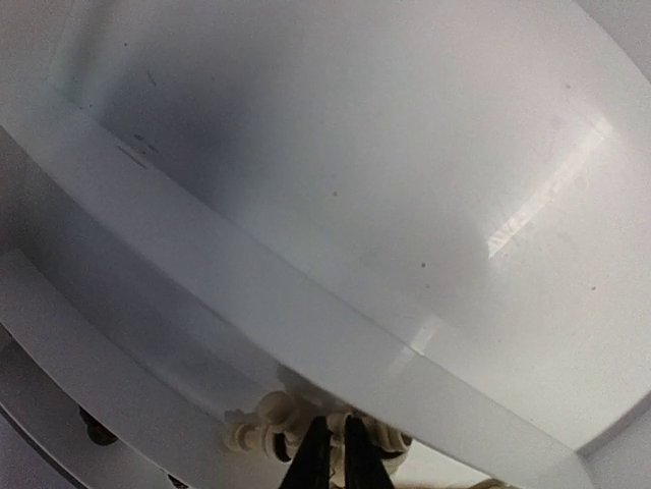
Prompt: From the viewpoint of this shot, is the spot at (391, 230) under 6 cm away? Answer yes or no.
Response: no

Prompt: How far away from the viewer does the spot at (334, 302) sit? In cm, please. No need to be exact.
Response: about 9 cm

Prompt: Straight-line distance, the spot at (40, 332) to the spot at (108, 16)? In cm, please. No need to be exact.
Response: about 11 cm

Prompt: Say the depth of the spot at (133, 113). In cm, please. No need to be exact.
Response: about 8 cm

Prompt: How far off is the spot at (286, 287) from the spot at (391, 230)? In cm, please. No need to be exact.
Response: about 3 cm

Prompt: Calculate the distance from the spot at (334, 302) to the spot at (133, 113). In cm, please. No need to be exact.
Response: about 8 cm

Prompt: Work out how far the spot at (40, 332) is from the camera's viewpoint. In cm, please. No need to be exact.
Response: about 10 cm

